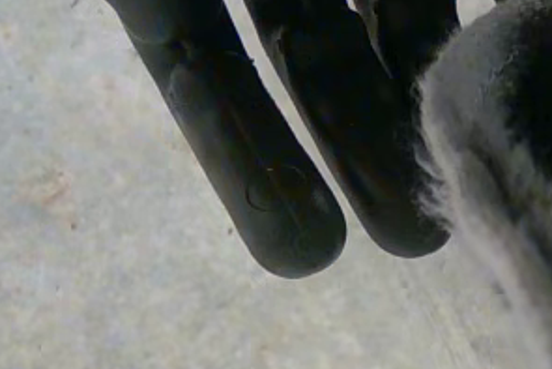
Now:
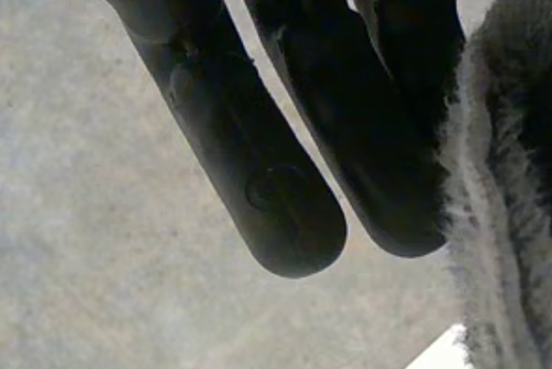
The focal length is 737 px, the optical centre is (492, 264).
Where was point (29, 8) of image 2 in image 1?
out of view
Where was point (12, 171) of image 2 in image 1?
out of view
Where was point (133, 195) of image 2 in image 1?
out of view
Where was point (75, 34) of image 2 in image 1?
out of view
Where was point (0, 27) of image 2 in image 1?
out of view
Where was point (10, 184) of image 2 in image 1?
out of view
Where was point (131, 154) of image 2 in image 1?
out of view
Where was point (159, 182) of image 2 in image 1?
out of view
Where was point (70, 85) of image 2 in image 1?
out of view
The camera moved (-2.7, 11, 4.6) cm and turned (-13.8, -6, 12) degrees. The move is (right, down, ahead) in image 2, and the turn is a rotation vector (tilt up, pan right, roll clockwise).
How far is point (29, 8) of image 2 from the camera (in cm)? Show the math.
Same point in image 1: out of view, so can't triangulate
Estimated depth ~ 56.0 cm
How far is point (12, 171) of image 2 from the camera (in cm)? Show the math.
Same point in image 1: out of view, so can't triangulate
Estimated depth ~ 57.4 cm
